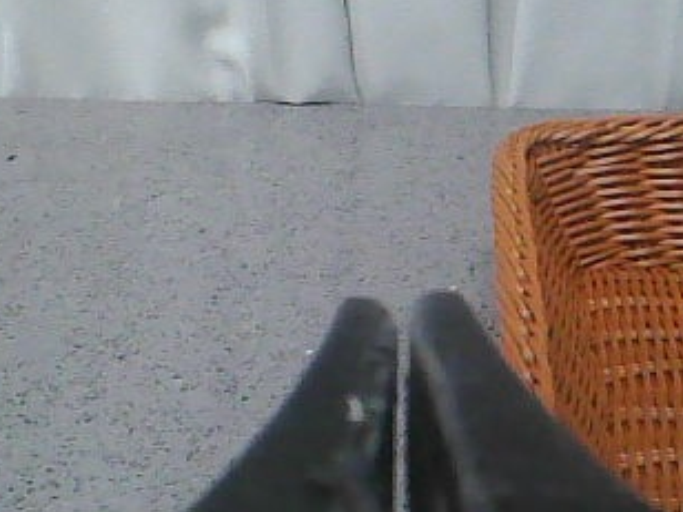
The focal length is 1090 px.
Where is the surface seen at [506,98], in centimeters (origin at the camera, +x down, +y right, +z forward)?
(-9.3, 9.8, 63.9)

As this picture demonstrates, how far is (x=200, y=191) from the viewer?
0.568 metres

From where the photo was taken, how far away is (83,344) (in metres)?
0.458

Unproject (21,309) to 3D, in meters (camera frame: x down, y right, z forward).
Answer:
(0.022, -0.137, 0.484)

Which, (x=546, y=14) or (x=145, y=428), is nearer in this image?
(x=145, y=428)

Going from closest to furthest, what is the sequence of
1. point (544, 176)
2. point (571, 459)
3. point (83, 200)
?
1. point (571, 459)
2. point (544, 176)
3. point (83, 200)

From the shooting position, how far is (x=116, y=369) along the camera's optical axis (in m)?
0.443

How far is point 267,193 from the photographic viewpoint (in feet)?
1.843

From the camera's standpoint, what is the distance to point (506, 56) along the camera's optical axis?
2.050ft

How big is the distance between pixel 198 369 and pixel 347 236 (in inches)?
4.43

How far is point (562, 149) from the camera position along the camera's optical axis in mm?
453

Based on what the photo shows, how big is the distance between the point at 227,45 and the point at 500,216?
0.978 ft

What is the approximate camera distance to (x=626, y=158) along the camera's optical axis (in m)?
0.454

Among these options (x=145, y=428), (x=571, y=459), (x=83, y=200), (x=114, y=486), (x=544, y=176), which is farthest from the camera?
(x=83, y=200)

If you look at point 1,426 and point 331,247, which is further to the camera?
point 331,247

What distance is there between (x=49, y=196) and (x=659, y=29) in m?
0.342

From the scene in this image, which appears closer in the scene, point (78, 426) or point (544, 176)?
point (78, 426)

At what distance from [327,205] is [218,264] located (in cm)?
7.1

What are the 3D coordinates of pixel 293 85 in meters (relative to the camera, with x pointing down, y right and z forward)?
(-0.102, -0.029, 0.649)

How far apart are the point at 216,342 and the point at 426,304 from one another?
1.150 ft

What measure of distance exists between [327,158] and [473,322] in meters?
0.491

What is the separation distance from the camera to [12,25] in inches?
25.94

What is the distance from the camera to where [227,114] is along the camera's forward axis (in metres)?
0.651
